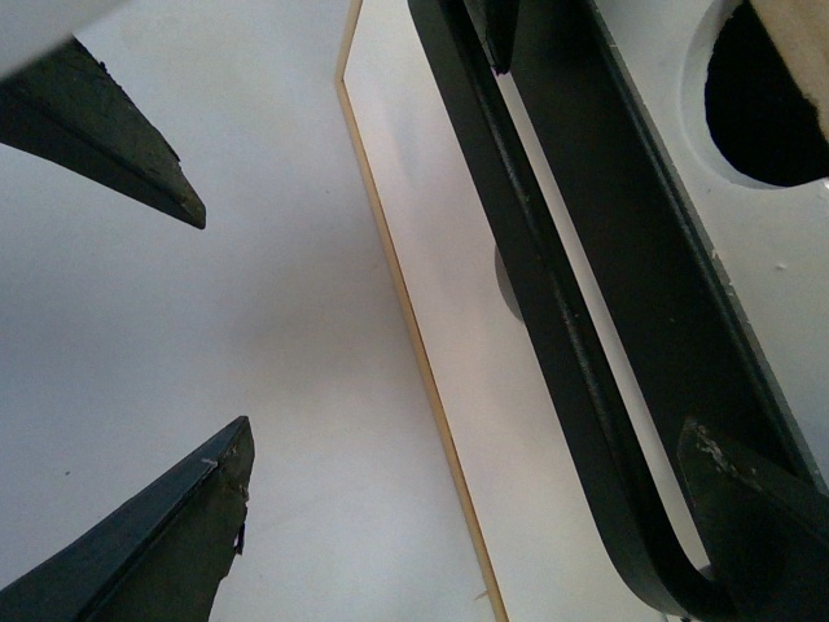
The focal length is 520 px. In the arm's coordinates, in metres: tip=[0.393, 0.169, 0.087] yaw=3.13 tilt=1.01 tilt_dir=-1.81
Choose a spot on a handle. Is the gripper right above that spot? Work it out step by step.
Handle: pixel (571, 324)
Where the gripper would land: (317, 501)
Gap right in the picture ~ 0.013 m
Gap up in the picture ~ 0.017 m
Picture right, in the arm's axes = (cos(yaw), sin(yaw)) = (cos(3.13), sin(3.13)) = (-1.000, 0.012)
Picture up, in the arm's axes = (-sin(yaw), cos(yaw)) = (-0.012, -1.000)
Move = gap right * picture right + gap up * picture up = 0.013 * (-1.000, 0.012) + 0.017 * (-0.012, -1.000) = (-0.013, -0.017) m
New position = tip + move = (0.393, 0.169) + (-0.013, -0.017) = (0.380, 0.152) m
Distance to move = sqrt((-0.013)**2 + (-0.017)**2) = 0.021 m
Lined up (within 0.02 m)? 0.021 >= 0.02, so no
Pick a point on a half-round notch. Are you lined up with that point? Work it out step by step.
Half-round notch: pixel (776, 92)
Where the gripper would land: (317, 501)
Gap right in the picture ~ 0.036 m
Gap up in the picture ~ 0.051 m
Picture right, in the arm's axes = (cos(yaw), sin(yaw)) = (cos(3.13), sin(3.13)) = (-1.000, 0.012)
Picture up, in the arm's axes = (-sin(yaw), cos(yaw)) = (-0.012, -1.000)
Move = gap right * picture right + gap up * picture up = 0.036 * (-1.000, 0.012) + 0.051 * (-0.012, -1.000) = (-0.037, -0.051) m
New position = tip + move = (0.393, 0.169) + (-0.037, -0.051) = (0.356, 0.118) m
Distance to move = sqrt((-0.037)**2 + (-0.051)**2) = 0.063 m
Lined up (within 0.02 m)? 0.063 >= 0.02, so no
